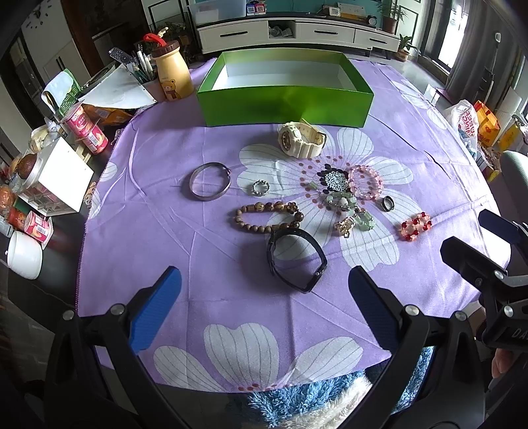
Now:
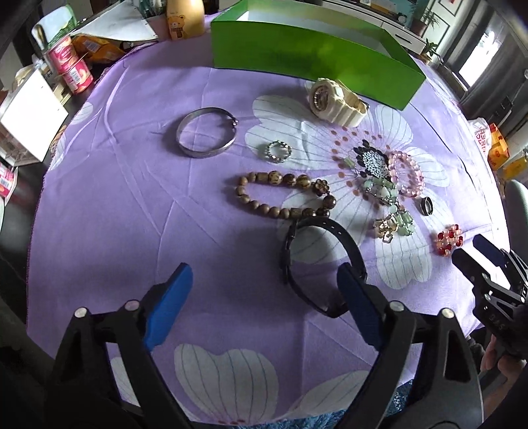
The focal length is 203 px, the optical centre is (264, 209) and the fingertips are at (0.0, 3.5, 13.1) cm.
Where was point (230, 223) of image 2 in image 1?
[235, 241]
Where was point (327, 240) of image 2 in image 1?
[300, 243]
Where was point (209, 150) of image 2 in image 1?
[213, 195]
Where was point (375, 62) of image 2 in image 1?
[329, 96]
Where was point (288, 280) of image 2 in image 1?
[275, 272]
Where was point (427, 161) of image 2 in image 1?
[388, 165]
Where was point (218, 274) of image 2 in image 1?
[230, 275]
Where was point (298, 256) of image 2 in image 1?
[281, 256]
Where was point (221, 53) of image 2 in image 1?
[210, 115]
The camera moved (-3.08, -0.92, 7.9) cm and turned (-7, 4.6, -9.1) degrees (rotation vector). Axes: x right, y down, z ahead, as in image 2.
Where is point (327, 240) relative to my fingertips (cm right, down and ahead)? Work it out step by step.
In image 1: (300, 243)
Lens distortion: small
Corrected for the turn = (300, 243) rotated by (7, -4.6, 9.1) degrees = (279, 222)
Disparity in x = 279 - 327 = -48 px
Pixels from centre = 279 - 264 = 15 px
Depth = (focal length * move right - pixels from centre * move ahead) / disparity = (203 * (-3.08) - 15 * 7.9) / (-48) = (-625.24 - 118.5) / (-48) = -743.74 / (-48) = 15.5 cm
Right of the camera: about 5.0 cm
Down from the camera: about 2.5 cm
Offset = (right, down, depth) - fingertips = (5.0, 2.5, 15.5) - (0.0, 3.5, 13.1) = (5.0, -1.0, 2.4) cm
If I closed now, would that point be between the fingertips? no
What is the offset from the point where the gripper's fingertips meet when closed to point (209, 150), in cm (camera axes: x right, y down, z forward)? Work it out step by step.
In image 1: (213, 195)
Lens distortion: too large to triangulate
Depth: about 17.1 cm
Right of the camera: about -4.9 cm
Down from the camera: about -5.2 cm
Offset = (right, down, depth) - fingertips = (-4.9, -5.2, 17.1) - (0.0, 3.5, 13.1) = (-4.9, -8.7, 4.0) cm
If I closed now, would that point be between the fingertips? no
